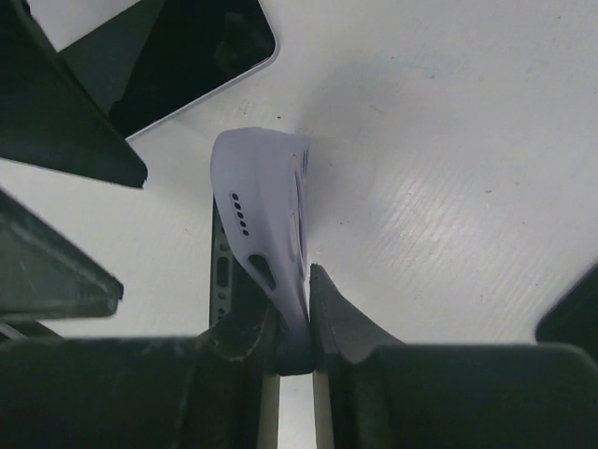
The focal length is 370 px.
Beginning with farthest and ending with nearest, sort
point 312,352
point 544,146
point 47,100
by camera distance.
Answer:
point 544,146
point 47,100
point 312,352

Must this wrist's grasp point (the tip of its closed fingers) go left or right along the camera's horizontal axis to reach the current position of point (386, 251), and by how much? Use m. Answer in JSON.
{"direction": "right", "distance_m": 0.058}

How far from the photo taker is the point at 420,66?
0.716 ft

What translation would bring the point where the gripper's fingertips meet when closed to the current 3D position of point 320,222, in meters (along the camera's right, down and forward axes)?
(0.015, -0.022, 0.093)

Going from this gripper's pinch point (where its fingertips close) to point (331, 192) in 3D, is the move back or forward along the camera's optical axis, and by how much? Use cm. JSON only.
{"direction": "forward", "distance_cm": 8.9}

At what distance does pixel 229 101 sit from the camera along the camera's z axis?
238 mm

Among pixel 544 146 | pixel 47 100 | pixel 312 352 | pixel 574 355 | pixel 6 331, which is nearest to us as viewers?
pixel 574 355

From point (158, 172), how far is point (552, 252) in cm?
26.4

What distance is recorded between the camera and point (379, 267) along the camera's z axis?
0.795ft

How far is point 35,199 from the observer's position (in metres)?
0.272

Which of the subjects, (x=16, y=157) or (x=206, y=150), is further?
(x=206, y=150)

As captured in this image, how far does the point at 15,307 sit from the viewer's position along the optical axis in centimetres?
10.2

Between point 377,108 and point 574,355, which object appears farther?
point 377,108

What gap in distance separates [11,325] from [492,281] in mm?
370

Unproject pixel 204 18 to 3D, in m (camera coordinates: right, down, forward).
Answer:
(-0.060, -0.132, 0.226)

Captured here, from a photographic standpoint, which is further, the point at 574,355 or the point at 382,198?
the point at 382,198

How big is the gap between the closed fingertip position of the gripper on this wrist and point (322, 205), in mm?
99

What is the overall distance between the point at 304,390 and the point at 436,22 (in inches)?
10.11

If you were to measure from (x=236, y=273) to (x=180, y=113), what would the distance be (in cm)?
17.6

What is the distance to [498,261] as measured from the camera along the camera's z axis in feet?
0.758

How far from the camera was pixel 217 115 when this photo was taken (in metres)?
0.241

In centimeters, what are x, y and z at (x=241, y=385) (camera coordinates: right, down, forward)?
(-0.8, 2.1, 4.9)

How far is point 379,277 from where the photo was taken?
0.799ft

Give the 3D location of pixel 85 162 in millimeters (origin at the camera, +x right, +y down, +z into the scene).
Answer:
(-102, -32, 172)

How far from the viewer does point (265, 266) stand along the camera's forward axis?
3.95 inches

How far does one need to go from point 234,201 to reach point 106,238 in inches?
8.41

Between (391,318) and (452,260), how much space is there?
2.21 inches
